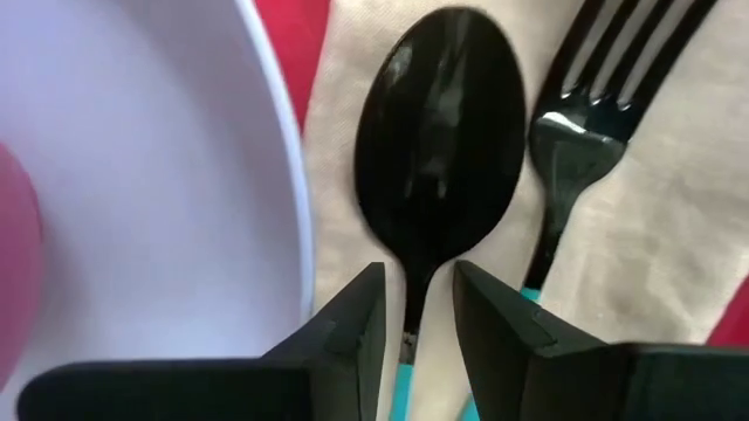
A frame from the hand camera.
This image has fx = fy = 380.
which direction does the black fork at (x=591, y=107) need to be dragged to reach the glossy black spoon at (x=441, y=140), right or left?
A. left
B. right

A. left

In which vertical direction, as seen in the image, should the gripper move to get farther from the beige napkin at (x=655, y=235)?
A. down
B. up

A. down

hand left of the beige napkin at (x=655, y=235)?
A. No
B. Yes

B. Yes

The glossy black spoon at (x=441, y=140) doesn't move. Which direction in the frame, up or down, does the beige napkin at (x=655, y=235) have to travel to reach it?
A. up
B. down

A. up

